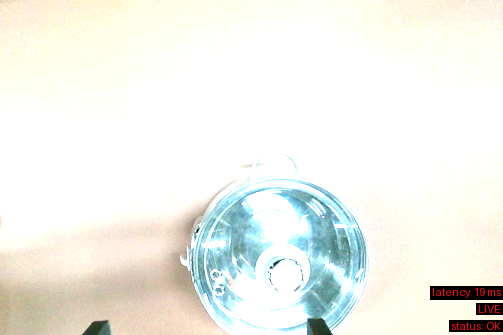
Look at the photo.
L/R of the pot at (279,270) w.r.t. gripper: Right
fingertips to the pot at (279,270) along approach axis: 0.242 m
